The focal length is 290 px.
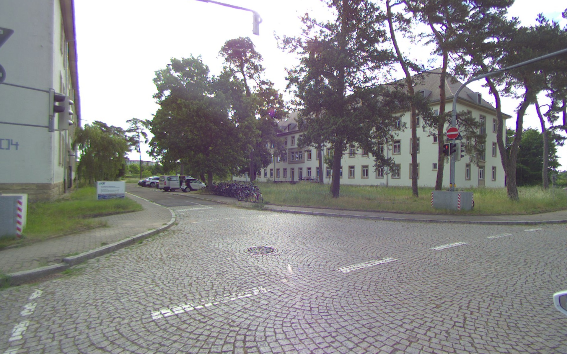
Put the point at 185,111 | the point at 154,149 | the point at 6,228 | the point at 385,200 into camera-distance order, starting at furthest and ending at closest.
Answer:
the point at 154,149
the point at 185,111
the point at 385,200
the point at 6,228

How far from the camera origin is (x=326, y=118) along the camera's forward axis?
1595 cm

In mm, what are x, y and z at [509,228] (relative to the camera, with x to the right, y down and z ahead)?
(7409, 1580, 9609)

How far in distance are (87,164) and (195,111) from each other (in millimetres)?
15682

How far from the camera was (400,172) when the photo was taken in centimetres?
4307

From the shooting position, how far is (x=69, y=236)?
7219 mm

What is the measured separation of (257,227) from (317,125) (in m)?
8.46

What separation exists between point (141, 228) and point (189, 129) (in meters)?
19.9

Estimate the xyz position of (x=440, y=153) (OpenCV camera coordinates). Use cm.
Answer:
(944, -151, 1776)

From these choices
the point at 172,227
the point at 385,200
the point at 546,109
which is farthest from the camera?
the point at 546,109

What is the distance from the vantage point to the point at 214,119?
27.3 m

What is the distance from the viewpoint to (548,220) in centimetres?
1243

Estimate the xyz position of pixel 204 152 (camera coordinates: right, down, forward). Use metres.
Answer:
(-8.06, -2.55, 28.73)

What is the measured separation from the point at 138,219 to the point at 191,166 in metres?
17.8

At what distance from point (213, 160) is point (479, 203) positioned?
70.1 feet

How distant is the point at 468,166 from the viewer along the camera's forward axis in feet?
131

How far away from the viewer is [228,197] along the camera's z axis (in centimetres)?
2223

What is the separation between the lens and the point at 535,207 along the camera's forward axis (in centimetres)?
1600

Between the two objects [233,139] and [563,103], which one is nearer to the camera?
[233,139]

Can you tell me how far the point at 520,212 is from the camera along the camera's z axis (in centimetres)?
1449

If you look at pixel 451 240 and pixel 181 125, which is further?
pixel 181 125

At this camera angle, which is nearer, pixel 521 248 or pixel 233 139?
pixel 521 248

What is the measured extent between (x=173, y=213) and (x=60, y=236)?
5.71 m
